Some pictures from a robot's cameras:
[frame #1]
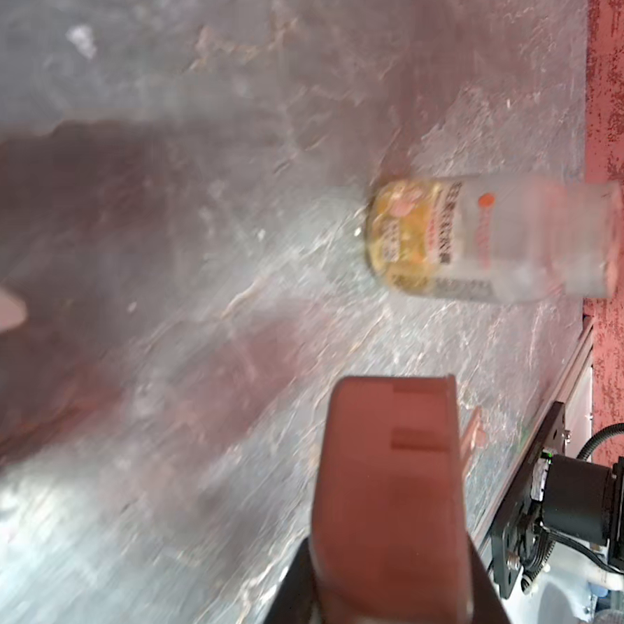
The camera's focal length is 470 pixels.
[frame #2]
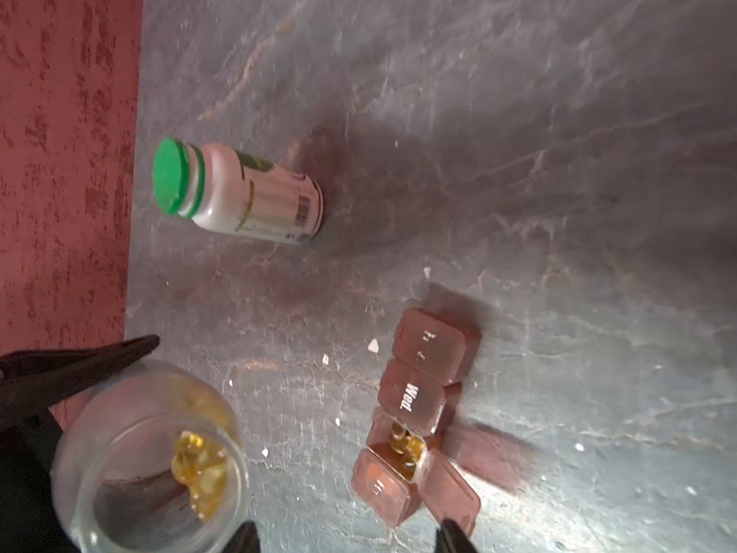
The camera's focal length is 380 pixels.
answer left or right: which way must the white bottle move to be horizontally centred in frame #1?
left

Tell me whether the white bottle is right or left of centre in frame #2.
left

